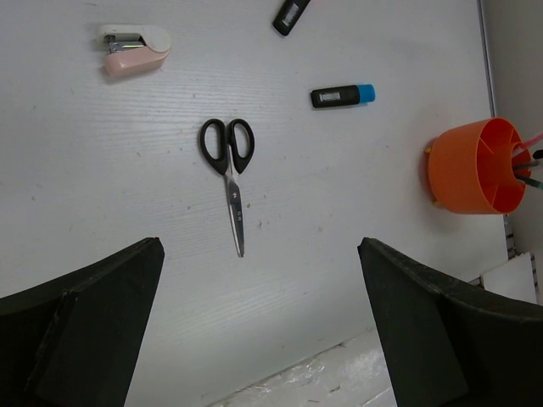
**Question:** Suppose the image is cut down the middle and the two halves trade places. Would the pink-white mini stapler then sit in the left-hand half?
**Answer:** no

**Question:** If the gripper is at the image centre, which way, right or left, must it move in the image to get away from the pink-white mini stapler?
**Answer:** right

